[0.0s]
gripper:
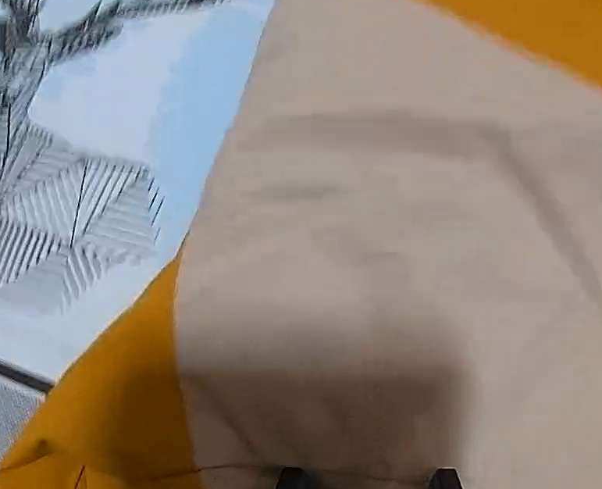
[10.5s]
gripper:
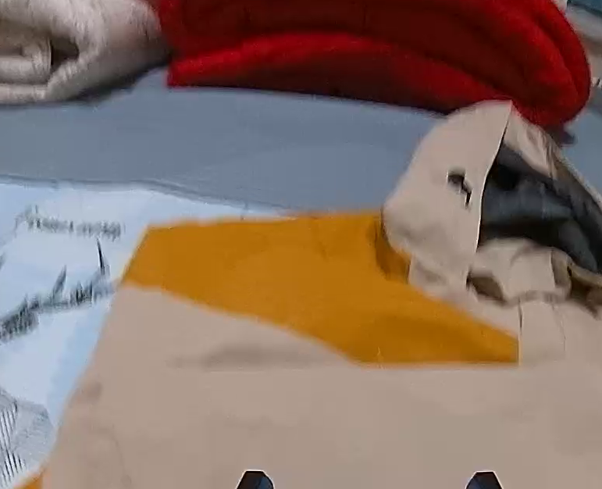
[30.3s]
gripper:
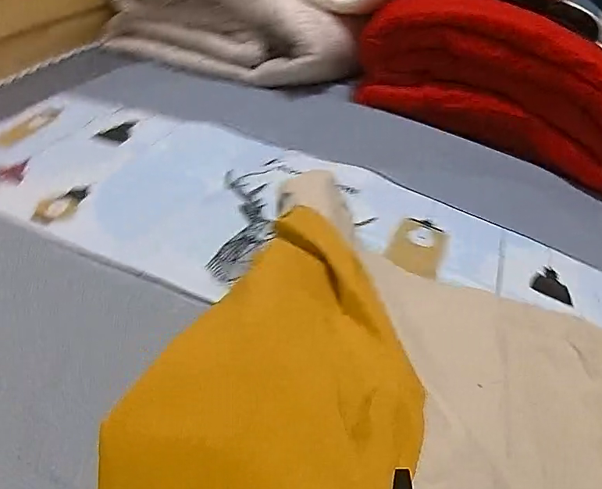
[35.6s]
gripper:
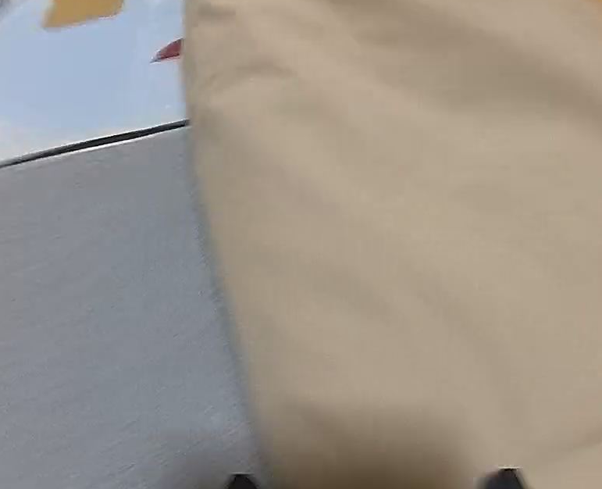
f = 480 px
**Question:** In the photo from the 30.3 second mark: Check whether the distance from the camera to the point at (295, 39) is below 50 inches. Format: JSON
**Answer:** {"value": true}

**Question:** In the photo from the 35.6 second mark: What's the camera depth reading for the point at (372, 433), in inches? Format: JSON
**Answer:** {"value_in": 5.0}

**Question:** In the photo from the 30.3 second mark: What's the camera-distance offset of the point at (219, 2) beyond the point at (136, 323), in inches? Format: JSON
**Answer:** {"value_in": 17.1}

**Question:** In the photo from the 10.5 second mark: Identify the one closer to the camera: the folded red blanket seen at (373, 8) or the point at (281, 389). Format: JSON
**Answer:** {"value": "point at (281, 389)"}

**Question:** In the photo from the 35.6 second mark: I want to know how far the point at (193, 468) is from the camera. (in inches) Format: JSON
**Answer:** {"value_in": 6.9}

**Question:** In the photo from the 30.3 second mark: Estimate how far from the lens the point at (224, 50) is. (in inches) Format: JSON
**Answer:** {"value_in": 32.7}

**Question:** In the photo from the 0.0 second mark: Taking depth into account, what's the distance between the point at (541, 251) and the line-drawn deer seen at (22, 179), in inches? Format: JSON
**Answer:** {"value_in": 7.1}

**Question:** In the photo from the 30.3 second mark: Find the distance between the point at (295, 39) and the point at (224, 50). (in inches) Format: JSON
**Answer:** {"value_in": 5.8}

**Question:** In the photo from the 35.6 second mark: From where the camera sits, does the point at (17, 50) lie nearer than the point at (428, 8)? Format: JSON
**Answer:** {"value": false}

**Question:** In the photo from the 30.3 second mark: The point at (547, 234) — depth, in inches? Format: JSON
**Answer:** {"value_in": 23.5}

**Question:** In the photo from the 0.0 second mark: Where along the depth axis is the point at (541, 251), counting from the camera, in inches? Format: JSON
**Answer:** {"value_in": 5.1}

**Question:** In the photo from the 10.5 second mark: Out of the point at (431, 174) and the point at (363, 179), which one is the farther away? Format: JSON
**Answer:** {"value": "point at (363, 179)"}

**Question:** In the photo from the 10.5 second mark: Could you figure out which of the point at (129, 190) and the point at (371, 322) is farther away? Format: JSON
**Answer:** {"value": "point at (129, 190)"}

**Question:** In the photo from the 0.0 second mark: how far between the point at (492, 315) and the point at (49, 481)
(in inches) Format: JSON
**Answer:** {"value_in": 5.1}

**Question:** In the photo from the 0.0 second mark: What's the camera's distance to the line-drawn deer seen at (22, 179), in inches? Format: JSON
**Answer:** {"value_in": 6.3}

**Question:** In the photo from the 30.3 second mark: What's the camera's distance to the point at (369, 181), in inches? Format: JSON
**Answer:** {"value_in": 24.1}

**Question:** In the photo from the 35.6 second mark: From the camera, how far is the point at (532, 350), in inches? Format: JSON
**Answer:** {"value_in": 5.2}

